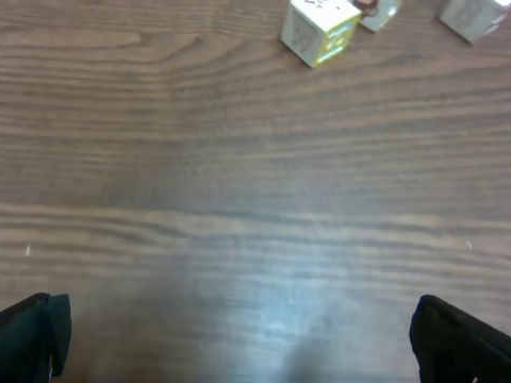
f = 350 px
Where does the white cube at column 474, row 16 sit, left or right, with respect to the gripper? right
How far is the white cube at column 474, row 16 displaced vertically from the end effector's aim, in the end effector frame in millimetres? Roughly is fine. 77 up
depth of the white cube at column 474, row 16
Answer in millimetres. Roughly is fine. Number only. 227
